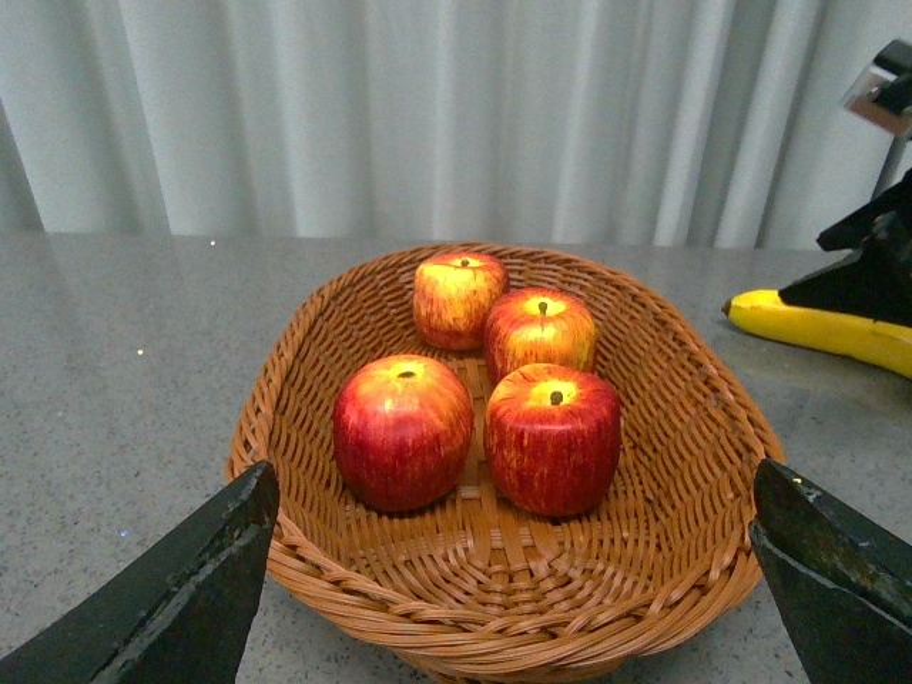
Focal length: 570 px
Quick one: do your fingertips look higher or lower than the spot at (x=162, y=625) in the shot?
Higher
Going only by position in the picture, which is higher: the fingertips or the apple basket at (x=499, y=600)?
The fingertips
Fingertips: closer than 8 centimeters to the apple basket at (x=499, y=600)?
No
